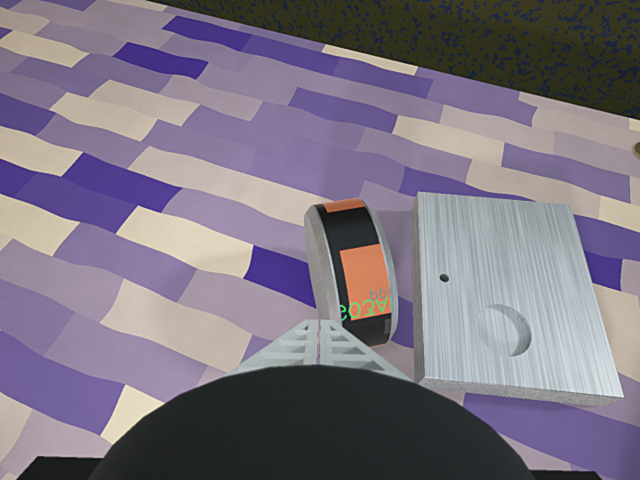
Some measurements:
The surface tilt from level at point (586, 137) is 0°.
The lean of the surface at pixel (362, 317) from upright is 33°.
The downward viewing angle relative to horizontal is 58°.
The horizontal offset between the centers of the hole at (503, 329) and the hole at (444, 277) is 4 cm.
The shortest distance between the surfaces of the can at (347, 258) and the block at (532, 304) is 2 cm.
